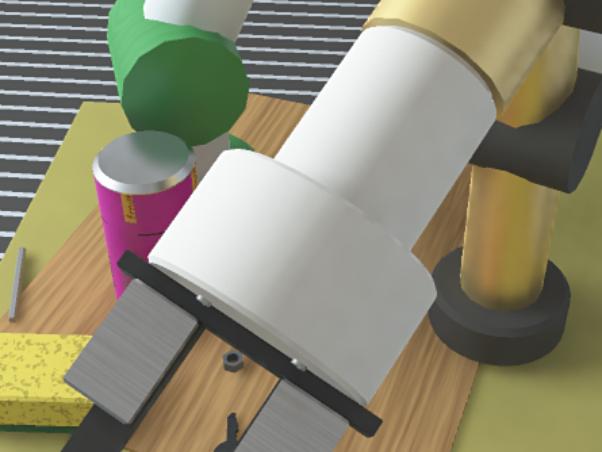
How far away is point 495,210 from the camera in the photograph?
61.1cm

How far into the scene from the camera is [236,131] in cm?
87.9

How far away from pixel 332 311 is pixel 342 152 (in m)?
0.050

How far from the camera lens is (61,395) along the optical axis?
614 mm

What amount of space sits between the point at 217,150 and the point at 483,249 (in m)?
0.220

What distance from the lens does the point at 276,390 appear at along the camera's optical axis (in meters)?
0.298

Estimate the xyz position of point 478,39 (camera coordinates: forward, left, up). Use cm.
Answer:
(30.8, -5.4, 5.6)

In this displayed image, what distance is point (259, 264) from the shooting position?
0.907ft

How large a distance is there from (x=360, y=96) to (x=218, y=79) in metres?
0.390

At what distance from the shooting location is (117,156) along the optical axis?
649 mm

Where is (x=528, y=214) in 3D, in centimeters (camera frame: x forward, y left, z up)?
(60.8, -13.6, 0.7)

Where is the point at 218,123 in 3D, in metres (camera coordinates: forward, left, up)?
(0.707, 0.058, 0.071)

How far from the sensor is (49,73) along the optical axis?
216.2cm

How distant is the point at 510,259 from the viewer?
2.068 feet

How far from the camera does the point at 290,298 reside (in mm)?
275
